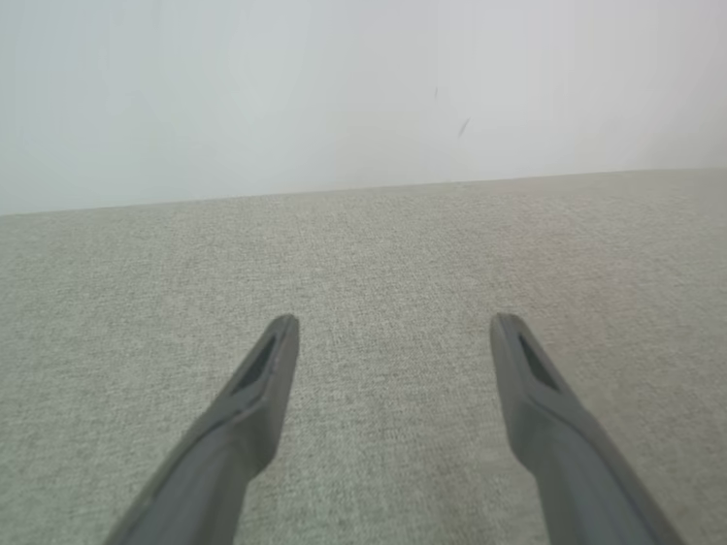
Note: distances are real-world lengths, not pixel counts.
The segment joining the point at [142, 19] and the point at [177, 50] has a length of 1.3in.
Measured from the camera, the closer of the point at [126, 29] and the point at [335, 294] is the point at [335, 294].
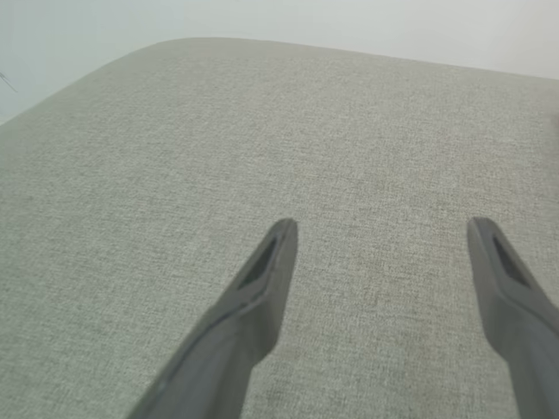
The segment joining the point at [126, 9] and the point at [430, 174] has a length of 24.7in.
Measured from the camera, the closer of the point at [137, 350] and the point at [378, 15] is the point at [137, 350].
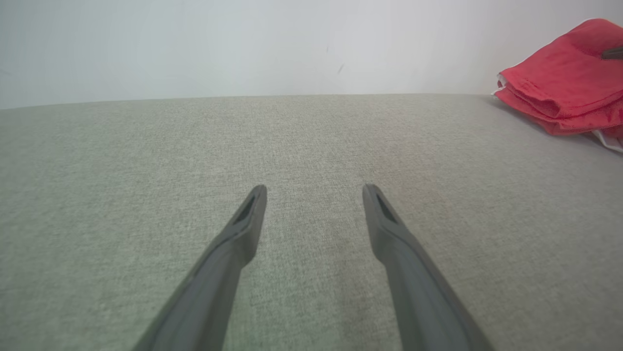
The segment joining the point at [197, 50] and the point at [287, 340] has a length of 18.8in.
Measured from the camera, the closer of the point at [531, 288] and the point at [451, 145] is the point at [531, 288].
